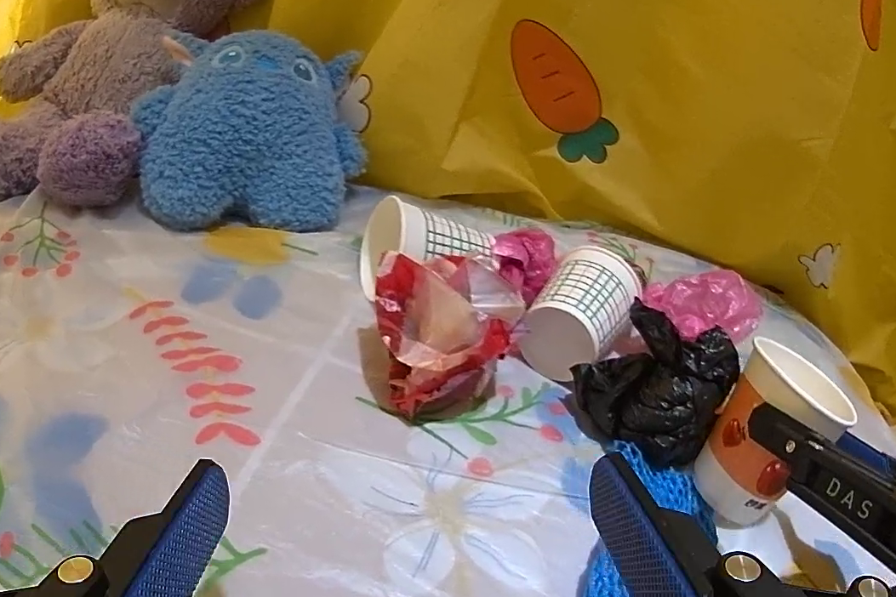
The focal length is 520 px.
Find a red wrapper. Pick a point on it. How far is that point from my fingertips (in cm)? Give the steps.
Where the fingertips would meet: at (408, 464), depth ≈ 13.1 cm
Red wrapper: at (447, 311), depth ≈ 24.0 cm
Ahead = object depth - fingertip depth = 24.0 - 13.1 = 10.9 cm
Right of the fingertips ≈ 1.8 cm
Down from the fingertips ≈ -4.3 cm
Straight-line distance = √(ahead² + right² + down²) = √(10.9² + 1.8² + (-4.3)²) = 11.9 cm
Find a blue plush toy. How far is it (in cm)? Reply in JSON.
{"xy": [248, 139], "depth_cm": 35.6}
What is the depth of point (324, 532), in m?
0.19
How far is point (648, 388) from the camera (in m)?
0.24
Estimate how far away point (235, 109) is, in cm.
35.0
